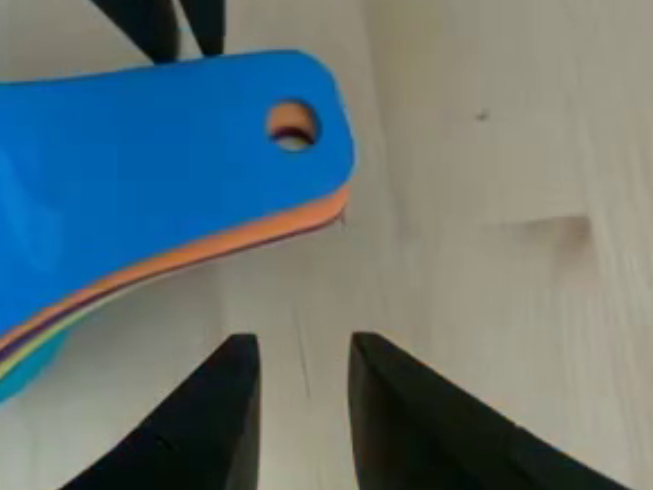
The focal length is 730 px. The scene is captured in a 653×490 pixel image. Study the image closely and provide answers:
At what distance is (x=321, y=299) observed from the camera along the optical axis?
0.190 meters

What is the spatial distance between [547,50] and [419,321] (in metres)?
0.077

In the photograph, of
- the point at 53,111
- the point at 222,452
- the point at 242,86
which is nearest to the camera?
the point at 222,452

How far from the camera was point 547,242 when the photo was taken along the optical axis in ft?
0.634

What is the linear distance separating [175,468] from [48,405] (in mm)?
135

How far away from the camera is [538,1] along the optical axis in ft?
0.642

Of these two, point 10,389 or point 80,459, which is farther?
point 80,459

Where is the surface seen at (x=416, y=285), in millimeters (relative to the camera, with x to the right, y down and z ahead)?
(22, 10, 191)

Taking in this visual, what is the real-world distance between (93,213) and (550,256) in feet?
0.382

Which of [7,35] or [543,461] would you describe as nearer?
[543,461]

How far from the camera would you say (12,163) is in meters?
0.125

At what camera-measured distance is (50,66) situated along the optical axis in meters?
0.187

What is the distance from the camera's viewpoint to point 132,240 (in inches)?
5.32

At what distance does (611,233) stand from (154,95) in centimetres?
12.0

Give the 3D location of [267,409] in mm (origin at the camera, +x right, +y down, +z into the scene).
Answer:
(-16, 42, 187)

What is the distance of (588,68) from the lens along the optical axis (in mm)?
196

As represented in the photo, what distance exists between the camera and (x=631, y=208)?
19.5cm

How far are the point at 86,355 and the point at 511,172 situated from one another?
11.9 cm

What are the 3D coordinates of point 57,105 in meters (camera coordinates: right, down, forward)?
(-0.050, -0.026, 0.131)

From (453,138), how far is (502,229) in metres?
0.026

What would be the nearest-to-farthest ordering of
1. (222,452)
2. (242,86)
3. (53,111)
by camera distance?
1. (222,452)
2. (53,111)
3. (242,86)

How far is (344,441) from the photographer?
7.41 inches
